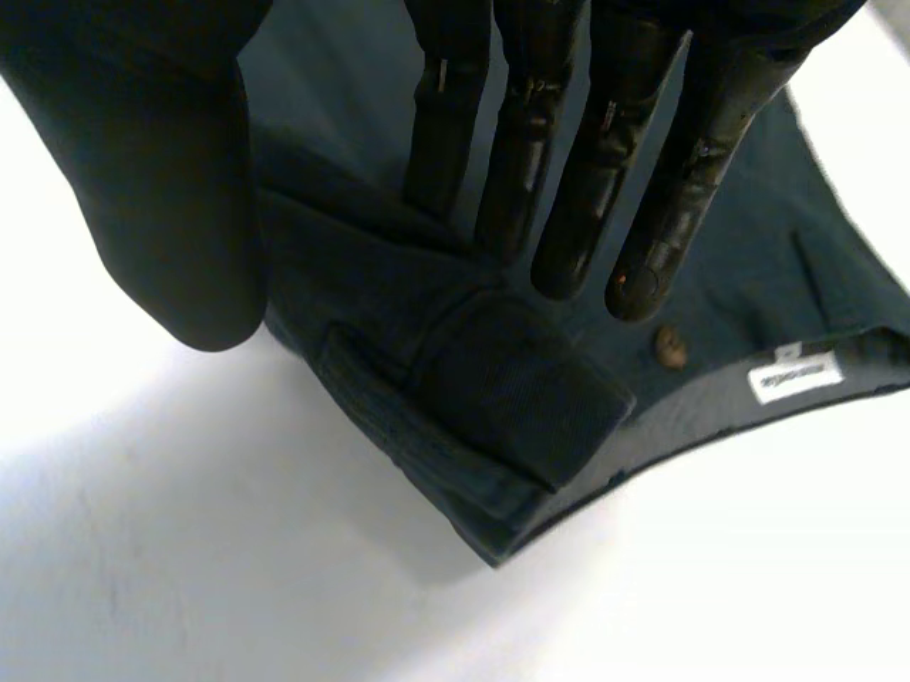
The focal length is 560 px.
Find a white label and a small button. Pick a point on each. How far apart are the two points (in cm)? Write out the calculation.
White label: at (798, 377), depth ≈ 27.1 cm
Small button: at (664, 347), depth ≈ 24.2 cm
Difference across the image ≈ 7.8 cm
Depth difference = 27.1 - 24.2 = 2.9 cm
Total distance = √(difference across the image² + depth difference²) = √(7.8² + 2.9²) = 8.3 cm
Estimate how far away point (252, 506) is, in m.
0.161
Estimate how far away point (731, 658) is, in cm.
20.7
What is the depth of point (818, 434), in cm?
27.7
